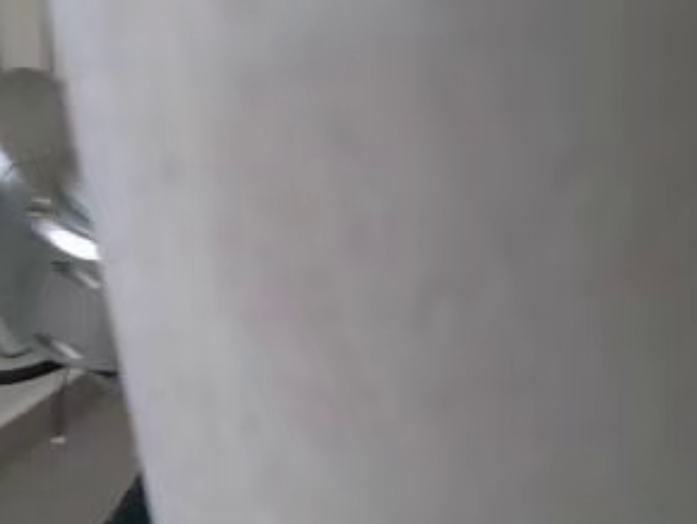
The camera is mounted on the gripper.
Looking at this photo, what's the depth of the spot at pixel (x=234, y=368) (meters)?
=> 0.054 m.
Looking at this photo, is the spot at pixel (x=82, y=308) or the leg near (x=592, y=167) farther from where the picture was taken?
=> The spot at pixel (x=82, y=308).
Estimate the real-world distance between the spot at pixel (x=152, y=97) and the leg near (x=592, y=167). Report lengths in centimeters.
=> 2.3 cm.
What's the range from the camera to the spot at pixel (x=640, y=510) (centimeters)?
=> 5.0 cm.
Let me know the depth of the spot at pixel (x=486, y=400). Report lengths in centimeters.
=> 4.9 cm.
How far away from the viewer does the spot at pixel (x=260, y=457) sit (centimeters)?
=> 5.5 cm.
